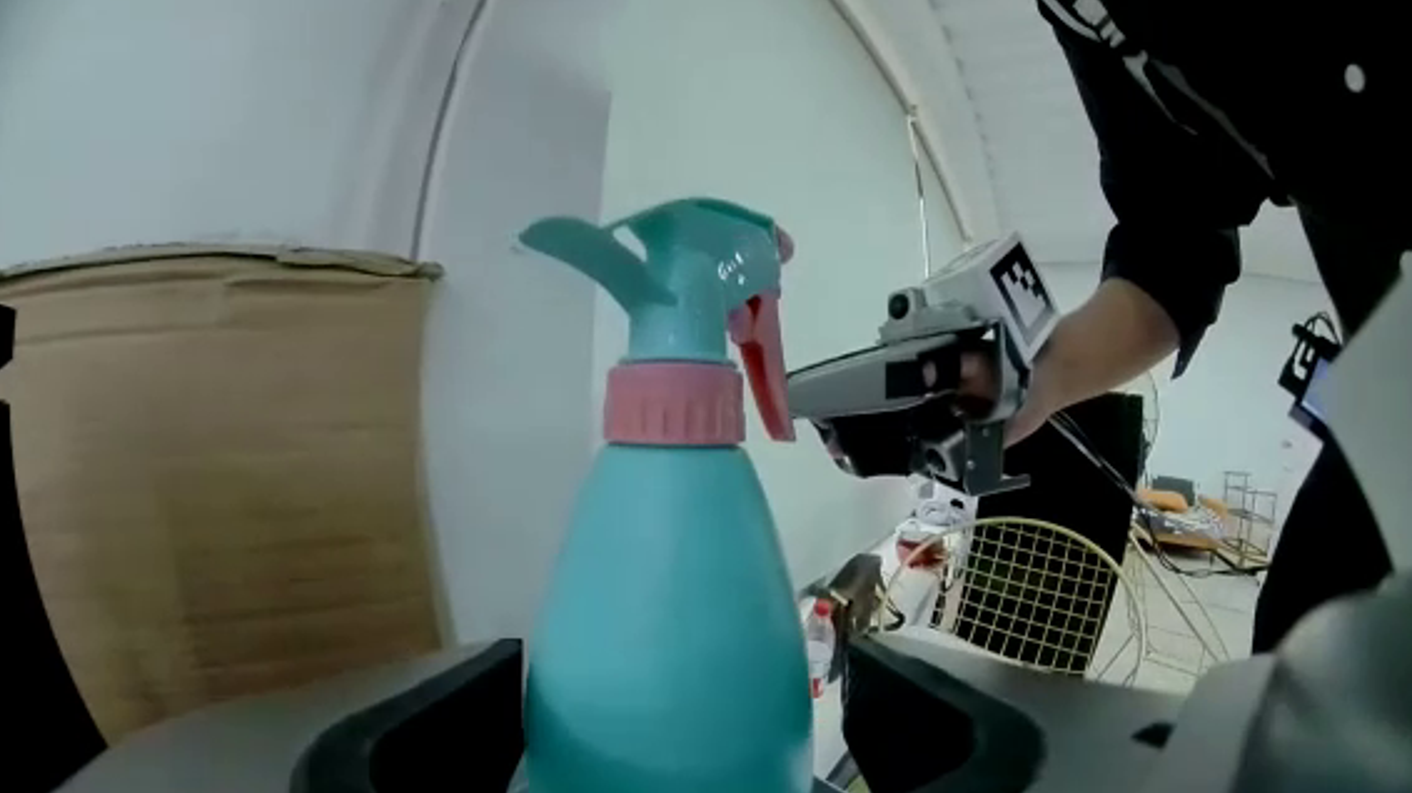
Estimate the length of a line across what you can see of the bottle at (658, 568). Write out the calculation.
Real size ≈ 4.6 cm
Opposite edges: (555, 569), (785, 567)
Size in the image = sqrt((785 - 555)^2 + (569 - 567)^2) = 230 px
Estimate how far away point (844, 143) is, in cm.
85.3
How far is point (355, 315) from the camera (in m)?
0.12
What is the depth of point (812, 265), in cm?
75.9
